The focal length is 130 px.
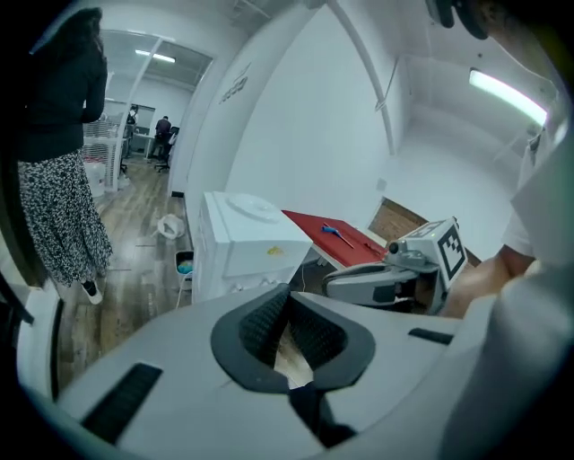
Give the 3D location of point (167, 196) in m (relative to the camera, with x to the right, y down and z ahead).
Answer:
(-1.952, -0.480, 1.769)

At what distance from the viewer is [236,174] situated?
598 mm

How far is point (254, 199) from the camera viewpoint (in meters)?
0.45

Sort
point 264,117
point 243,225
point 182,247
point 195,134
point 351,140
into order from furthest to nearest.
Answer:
point 195,134 → point 182,247 → point 351,140 → point 264,117 → point 243,225

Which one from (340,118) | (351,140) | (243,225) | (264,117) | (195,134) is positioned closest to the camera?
(243,225)

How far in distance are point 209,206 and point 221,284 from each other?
19.9 centimetres

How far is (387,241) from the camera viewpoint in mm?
2119

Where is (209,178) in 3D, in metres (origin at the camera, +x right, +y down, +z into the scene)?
(-0.519, -0.317, 0.811)

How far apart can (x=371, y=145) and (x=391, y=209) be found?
4.634 feet

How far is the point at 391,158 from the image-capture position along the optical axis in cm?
186.8

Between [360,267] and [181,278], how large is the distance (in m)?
1.06

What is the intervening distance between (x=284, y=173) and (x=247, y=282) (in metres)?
0.62

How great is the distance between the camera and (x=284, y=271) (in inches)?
17.73

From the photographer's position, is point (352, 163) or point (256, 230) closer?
point (256, 230)

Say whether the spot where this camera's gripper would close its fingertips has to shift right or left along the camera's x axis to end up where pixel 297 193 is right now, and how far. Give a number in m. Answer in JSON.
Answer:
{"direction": "right", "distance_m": 0.064}

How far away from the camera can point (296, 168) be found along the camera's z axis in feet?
2.65

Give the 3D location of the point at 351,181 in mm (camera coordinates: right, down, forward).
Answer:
(682, -476, 1330)

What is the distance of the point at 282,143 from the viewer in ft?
2.15

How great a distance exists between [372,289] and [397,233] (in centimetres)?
266.8

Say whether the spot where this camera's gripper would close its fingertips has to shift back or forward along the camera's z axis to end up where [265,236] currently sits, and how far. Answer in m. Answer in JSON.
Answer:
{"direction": "forward", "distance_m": 0.193}

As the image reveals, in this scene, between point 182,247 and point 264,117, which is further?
point 182,247

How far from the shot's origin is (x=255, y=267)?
1.055 feet

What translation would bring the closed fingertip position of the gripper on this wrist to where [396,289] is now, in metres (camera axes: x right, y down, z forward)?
(0.116, 0.019, 0.010)

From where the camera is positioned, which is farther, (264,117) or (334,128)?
(334,128)

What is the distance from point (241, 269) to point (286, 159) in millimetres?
650

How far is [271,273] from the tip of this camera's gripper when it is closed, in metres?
0.35

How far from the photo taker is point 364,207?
2094mm
